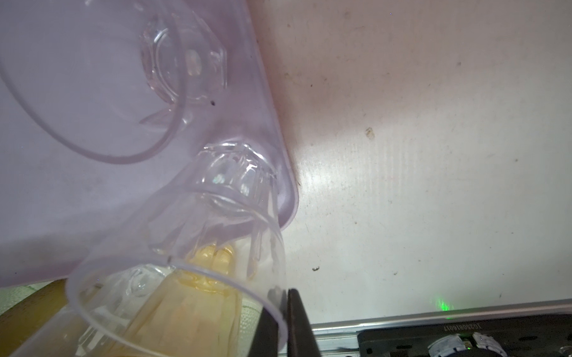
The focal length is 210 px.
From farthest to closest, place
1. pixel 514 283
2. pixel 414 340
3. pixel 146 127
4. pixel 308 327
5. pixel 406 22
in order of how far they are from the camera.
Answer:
pixel 414 340 > pixel 514 283 > pixel 146 127 > pixel 406 22 > pixel 308 327

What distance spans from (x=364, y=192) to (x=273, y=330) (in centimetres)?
11.7

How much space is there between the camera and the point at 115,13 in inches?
4.66

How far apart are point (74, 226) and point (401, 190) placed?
28.0 centimetres

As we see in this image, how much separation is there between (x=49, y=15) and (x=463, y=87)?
0.807 ft

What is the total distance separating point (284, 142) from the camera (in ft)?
0.469

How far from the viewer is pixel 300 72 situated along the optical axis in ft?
0.425

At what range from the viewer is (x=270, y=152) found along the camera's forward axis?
0.485ft

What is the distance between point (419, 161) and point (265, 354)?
0.474 ft

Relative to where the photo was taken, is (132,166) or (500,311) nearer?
(132,166)

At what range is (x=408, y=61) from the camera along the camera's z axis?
0.410 ft

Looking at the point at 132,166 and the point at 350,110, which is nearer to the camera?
the point at 350,110

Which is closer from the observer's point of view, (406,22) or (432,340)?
(406,22)

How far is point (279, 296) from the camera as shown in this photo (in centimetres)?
8.7

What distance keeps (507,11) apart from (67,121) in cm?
27.4

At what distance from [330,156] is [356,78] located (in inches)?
1.90

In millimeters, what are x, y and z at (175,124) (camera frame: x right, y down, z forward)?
(-74, -34, 140)

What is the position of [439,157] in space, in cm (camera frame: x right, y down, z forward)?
(10.4, -1.3, 14.7)

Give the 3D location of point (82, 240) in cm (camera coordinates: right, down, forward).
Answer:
(-19.1, 5.5, 19.3)

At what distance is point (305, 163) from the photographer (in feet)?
0.504

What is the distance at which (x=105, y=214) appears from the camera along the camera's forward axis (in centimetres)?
17.8

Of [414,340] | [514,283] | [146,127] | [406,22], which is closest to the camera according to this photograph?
[406,22]

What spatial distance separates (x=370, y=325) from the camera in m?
0.231
